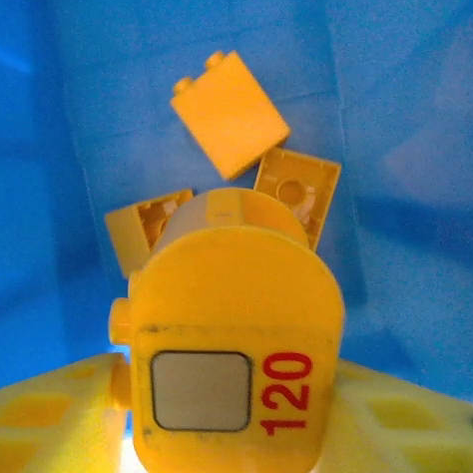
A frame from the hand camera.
Operator: With fake shallow focus locked on the nearest part of the scene, which of the yellows at (231, 114) or the yellow lego at (234, 294) would look crisper?
Robot: The yellow lego
Operator: After exchanging the positions of the yellows at (231, 114) and the yellow lego at (234, 294), would the camera see the yellow lego at (234, 294) as the nearer of the two?
Robot: No
